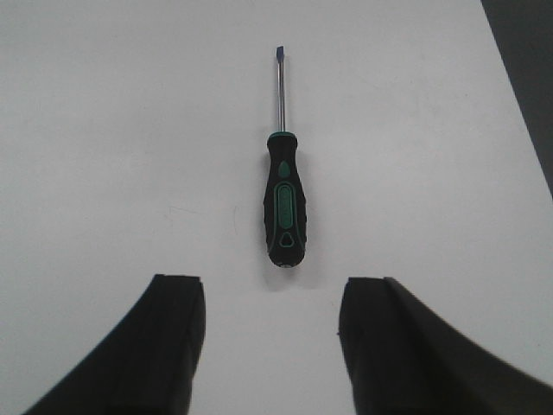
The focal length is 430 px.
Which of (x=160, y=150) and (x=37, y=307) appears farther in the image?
(x=160, y=150)

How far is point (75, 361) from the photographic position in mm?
303

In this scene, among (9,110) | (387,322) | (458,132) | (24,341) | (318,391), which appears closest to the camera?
(387,322)

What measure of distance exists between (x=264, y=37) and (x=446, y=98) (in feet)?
0.58

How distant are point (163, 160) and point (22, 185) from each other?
11.6 centimetres

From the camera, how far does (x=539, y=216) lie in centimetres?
32.6

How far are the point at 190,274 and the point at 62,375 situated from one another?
0.11m

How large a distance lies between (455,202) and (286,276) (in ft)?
0.47

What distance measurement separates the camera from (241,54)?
0.40 m

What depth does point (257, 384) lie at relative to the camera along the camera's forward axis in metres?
0.29

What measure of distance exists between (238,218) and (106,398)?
267 mm

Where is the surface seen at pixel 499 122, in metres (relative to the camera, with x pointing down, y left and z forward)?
(-0.058, -0.186, 0.361)

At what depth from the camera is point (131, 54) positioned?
408mm

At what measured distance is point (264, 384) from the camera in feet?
0.94

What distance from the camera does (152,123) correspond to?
1.233ft

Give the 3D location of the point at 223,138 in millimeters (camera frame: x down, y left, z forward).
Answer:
(-46, 46, 367)

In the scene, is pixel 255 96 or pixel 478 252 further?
pixel 255 96

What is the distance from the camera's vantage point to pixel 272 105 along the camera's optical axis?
37.8 cm

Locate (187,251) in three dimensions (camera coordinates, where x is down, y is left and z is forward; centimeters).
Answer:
(4.5, 6.9, 32.7)

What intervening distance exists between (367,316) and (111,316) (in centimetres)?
26.3

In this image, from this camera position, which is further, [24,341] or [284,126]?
[284,126]

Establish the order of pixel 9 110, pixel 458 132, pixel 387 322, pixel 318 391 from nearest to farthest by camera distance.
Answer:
1. pixel 387 322
2. pixel 318 391
3. pixel 458 132
4. pixel 9 110

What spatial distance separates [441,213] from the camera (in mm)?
330
